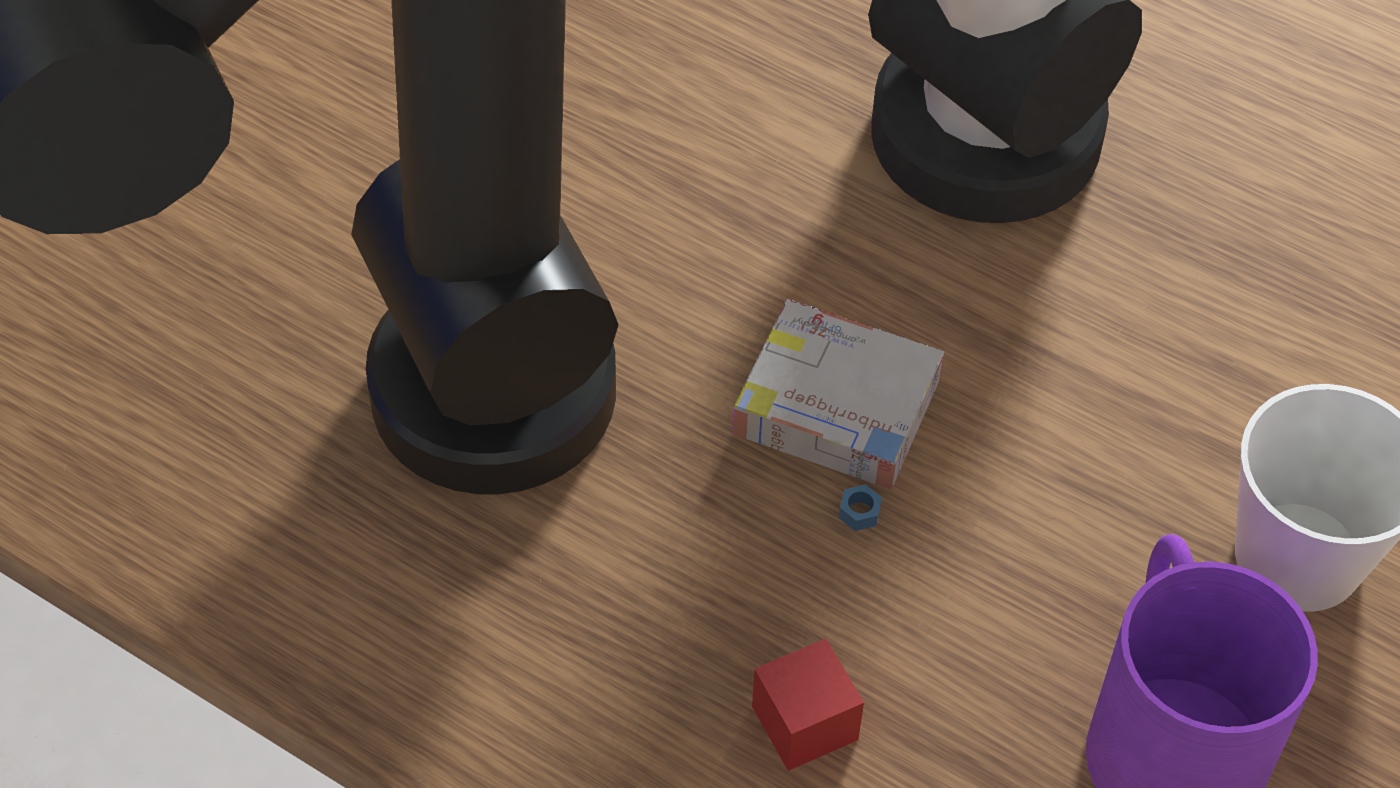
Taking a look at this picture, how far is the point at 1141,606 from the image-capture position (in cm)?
109.9

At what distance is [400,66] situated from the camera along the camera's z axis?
1.054m

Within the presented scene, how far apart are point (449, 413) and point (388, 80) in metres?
0.298

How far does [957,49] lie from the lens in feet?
4.167

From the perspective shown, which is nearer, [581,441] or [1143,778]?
[1143,778]

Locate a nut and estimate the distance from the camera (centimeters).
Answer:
[860, 497], 123.6 centimeters

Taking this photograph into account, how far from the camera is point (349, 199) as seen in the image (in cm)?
134.8

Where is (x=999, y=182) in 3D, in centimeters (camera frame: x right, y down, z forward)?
(16.0, -11.3, 131.8)

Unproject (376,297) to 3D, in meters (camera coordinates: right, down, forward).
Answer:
(-0.172, -0.051, 1.310)

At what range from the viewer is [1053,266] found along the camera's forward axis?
1.329 meters

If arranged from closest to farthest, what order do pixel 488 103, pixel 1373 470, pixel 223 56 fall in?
1. pixel 488 103
2. pixel 1373 470
3. pixel 223 56

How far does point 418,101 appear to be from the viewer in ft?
3.458

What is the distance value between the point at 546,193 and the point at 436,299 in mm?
77

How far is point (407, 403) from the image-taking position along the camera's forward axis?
48.35 inches

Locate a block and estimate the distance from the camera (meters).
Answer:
(807, 704), 1.132 meters

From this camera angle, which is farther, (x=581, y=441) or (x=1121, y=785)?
(x=581, y=441)

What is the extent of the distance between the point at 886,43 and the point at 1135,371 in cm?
22.0

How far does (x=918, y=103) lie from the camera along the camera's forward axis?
53.08 inches

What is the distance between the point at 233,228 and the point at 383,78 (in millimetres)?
132
